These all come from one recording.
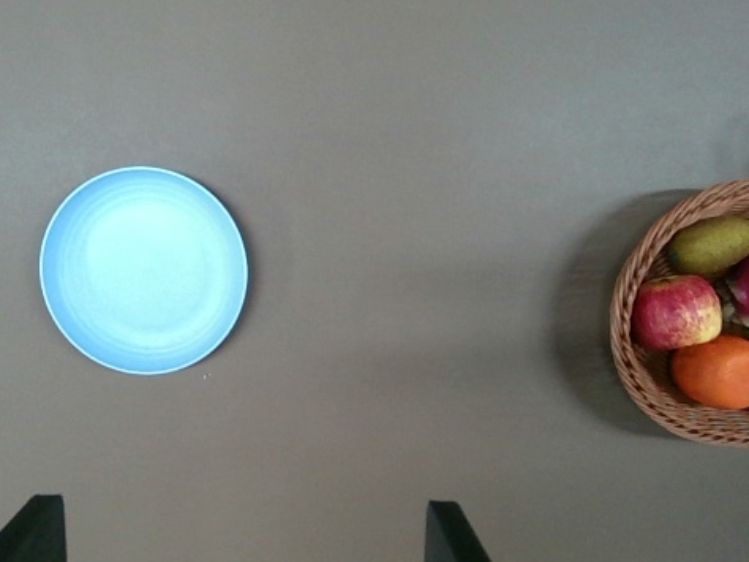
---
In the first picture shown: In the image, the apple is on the right.
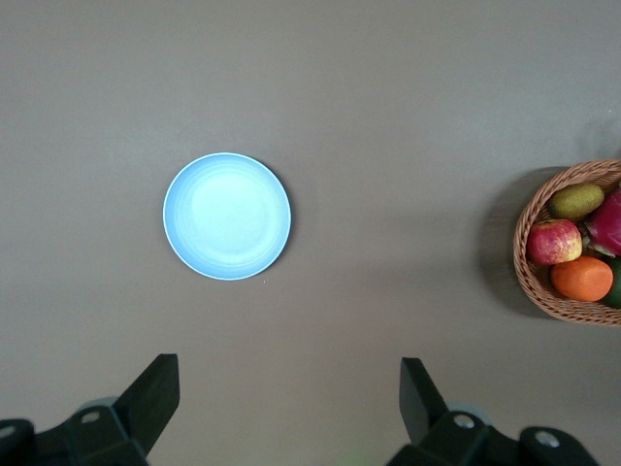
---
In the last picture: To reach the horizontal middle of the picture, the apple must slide left.
